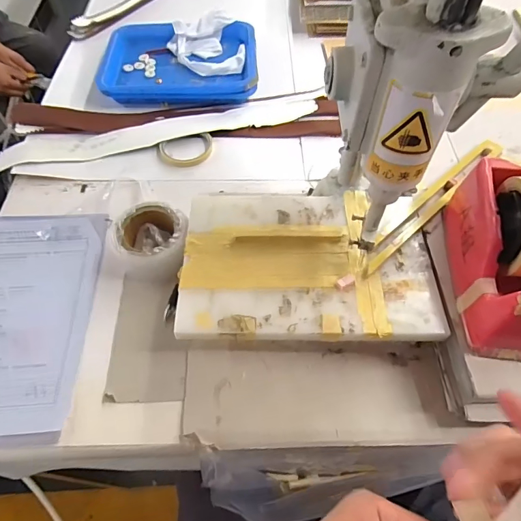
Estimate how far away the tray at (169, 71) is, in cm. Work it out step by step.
Opposite edges: (96, 72), (257, 68)
True span: about 30.8 cm
Span in pixels = sqrt((257 - 96)^2 + (72 - 68)^2) = 161 px
Focal length: about 400 px
Depth = focal length * true span / span in pixels = 400 * 30.8 / 161 = 76.5 cm
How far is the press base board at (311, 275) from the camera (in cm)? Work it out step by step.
Opposite edges: (179, 275), (434, 277)
True span: about 31.1 cm
Span in pixels = sqrt((434 - 179)^2 + (277 - 275)^2) = 255 px
Depth = focal length * true span / span in pixels = 400 * 31.1 / 255 = 48.8 cm
